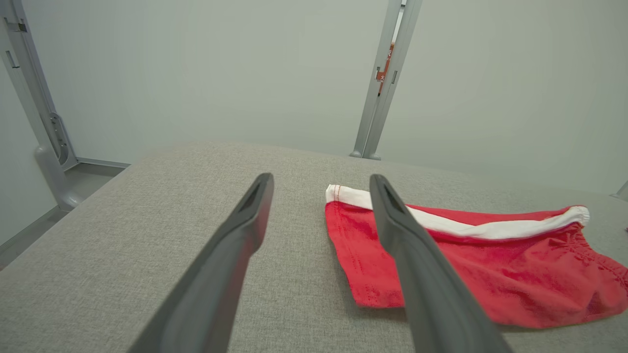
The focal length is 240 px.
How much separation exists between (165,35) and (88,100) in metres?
0.358

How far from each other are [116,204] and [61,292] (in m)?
0.122

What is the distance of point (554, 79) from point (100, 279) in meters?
1.049

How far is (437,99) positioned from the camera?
699 millimetres

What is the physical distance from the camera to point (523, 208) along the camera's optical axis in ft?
1.264

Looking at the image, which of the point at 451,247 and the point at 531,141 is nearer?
the point at 451,247

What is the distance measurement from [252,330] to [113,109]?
2.872ft

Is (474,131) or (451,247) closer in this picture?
(451,247)

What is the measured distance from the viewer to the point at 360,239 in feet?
0.821

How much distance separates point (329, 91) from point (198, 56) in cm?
38.2

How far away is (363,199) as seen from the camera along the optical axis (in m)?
0.282

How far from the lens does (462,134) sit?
0.747 metres

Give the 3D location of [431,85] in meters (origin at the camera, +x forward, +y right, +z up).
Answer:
(0.680, 0.336, 0.239)

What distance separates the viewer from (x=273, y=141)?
2.582 ft

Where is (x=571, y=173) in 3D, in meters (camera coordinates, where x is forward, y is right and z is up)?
(0.796, 0.904, -0.016)

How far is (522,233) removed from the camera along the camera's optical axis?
0.859 feet

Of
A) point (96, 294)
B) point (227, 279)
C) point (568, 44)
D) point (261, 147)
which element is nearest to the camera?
point (227, 279)

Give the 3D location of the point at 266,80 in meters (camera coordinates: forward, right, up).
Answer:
(0.692, -0.135, 0.256)

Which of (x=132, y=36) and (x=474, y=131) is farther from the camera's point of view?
(x=474, y=131)

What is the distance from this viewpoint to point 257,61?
0.666 m

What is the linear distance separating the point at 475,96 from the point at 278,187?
2.196 ft

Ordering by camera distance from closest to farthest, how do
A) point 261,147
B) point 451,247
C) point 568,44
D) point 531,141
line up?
point 451,247 → point 261,147 → point 568,44 → point 531,141

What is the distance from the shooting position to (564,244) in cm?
25.5
